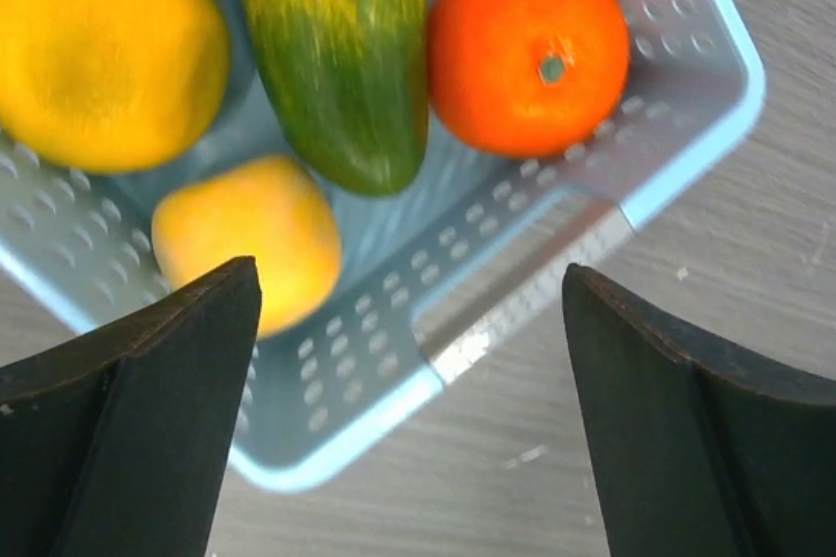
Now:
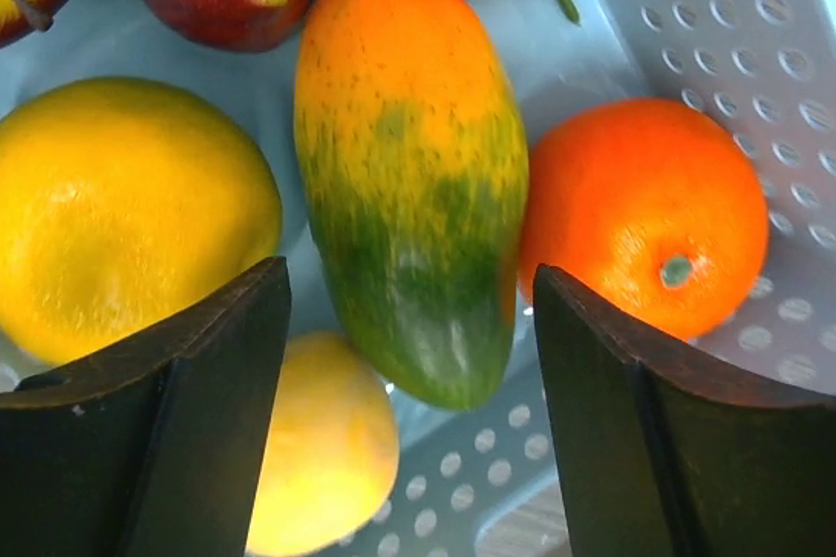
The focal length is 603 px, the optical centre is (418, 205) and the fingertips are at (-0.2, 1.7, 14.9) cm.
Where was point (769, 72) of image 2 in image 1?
out of view
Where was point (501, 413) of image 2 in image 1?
[432, 237]
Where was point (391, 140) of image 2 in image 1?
out of view
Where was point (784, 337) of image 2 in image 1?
[648, 128]
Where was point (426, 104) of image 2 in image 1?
out of view
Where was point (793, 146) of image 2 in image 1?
out of view
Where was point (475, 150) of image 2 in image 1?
out of view
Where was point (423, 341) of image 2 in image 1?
[347, 124]
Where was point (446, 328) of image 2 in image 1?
[365, 110]
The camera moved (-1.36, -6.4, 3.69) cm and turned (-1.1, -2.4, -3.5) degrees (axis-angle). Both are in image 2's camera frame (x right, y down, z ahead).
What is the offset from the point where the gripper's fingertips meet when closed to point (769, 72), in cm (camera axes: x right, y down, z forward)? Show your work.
Same point in image 1: out of view, so can't triangulate
Depth by eye ≈ 14.9 cm
Right of the camera = (x - centre x) * depth / focal length = (769 - 418) * 14.9 / 603 = 8.7 cm
Down from the camera = (y - centre y) * depth / focal length = (72 - 205) * 14.9 / 603 = -3.3 cm
From the fingertips = (right, down, depth) - fingertips = (8.7, -3.3, 14.9) - (-0.2, 1.7, 14.9) = (8.9, -5.0, 0.0) cm
Between the fingers? no
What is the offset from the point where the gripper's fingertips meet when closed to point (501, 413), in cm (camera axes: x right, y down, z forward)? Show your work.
Same point in image 1: (432, 237)
Lens distortion: small
Corrected for the turn = (432, 237) rotated by (1.1, 2.4, 3.5) degrees = (456, 227)
Parallax in y = 227 - 413 = -186 px
Pixels from centre = 227 - 205 = 22 px
Depth = (focal length * move down - pixels from centre * move ahead) / parallax = (603 * (-6.4) - 22 * 3.69) / (-186) = (-3859.2 - 81.18) / (-186) = -3940.38 / (-186) = 21.2 cm
Right of the camera = (x - centre x) * depth / focal length = (501 - 418) * 21.2 / 603 = 2.9 cm
Down from the camera = (y - centre y) * depth / focal length = (413 - 205) * 21.2 / 603 = 7.3 cm
From the fingertips = (right, down, depth) - fingertips = (2.9, 7.3, 21.2) - (-0.2, 1.7, 14.9) = (3.1, 5.6, 6.3) cm
Between the fingers? no
